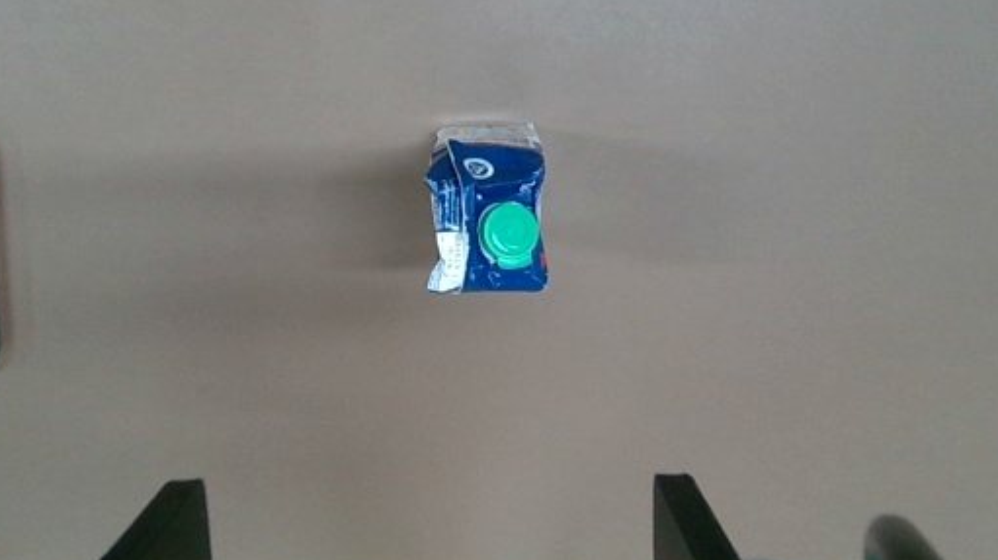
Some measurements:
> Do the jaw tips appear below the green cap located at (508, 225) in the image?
Yes.
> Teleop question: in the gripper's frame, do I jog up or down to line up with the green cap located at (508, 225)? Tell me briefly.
Move up.
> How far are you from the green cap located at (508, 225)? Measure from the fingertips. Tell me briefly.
approx 24.1 centimetres
